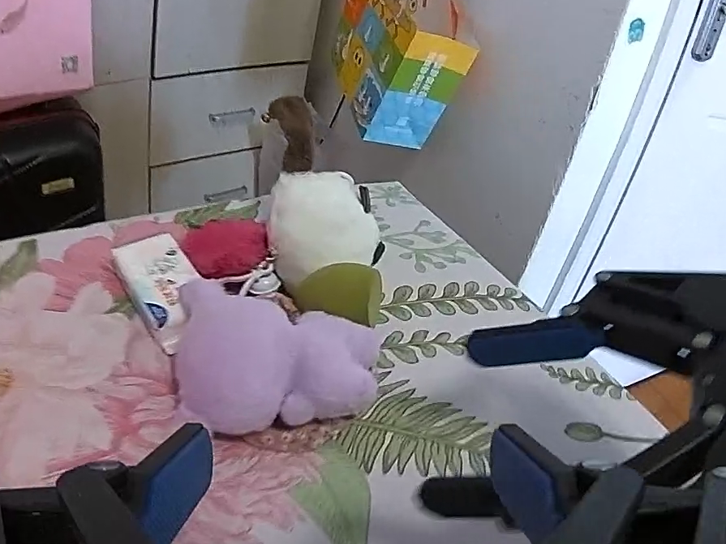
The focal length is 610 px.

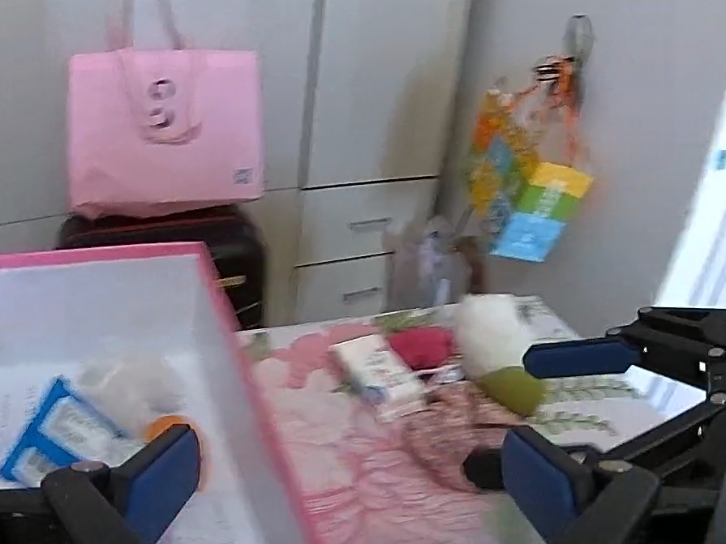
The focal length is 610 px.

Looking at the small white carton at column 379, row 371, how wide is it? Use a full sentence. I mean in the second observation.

The span of the small white carton at column 379, row 371 from edge to edge is 5.0 centimetres.

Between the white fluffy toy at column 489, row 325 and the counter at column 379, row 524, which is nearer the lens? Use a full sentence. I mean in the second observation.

Comparing how far the counter at column 379, row 524 and the white fluffy toy at column 489, row 325 are from the camera, the nearer is the counter.

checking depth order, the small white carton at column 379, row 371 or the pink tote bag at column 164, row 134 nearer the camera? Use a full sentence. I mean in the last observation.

Between the pink tote bag at column 164, row 134 and the small white carton at column 379, row 371, the nearer to the camera turns out to be the small white carton.

